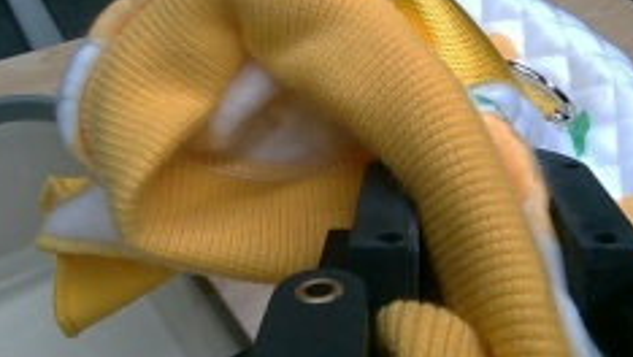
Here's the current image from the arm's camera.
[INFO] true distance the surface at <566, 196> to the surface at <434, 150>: 22mm
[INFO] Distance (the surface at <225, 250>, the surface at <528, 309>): 59mm
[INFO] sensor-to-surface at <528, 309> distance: 71mm
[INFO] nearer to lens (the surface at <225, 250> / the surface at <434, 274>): the surface at <434, 274>
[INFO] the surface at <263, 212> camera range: 114mm
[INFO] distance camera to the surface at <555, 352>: 68mm
